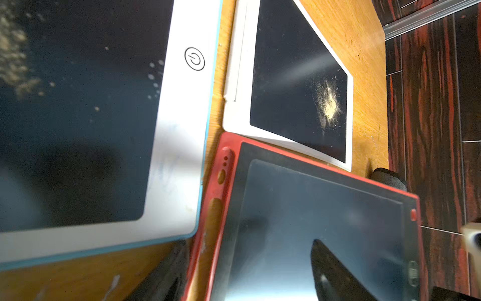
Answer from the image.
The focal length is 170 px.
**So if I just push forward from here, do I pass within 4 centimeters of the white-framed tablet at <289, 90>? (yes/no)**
No

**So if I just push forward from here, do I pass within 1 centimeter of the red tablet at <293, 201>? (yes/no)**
No

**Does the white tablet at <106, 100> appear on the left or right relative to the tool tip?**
left

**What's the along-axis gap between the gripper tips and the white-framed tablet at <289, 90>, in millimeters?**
113

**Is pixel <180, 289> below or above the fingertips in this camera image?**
Below

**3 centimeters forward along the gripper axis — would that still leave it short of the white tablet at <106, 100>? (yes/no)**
No

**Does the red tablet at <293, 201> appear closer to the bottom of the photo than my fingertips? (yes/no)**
No

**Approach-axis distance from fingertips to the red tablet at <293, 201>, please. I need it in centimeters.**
3.4

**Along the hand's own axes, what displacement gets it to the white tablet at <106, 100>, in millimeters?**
62 to the left, 73 up, 14 forward

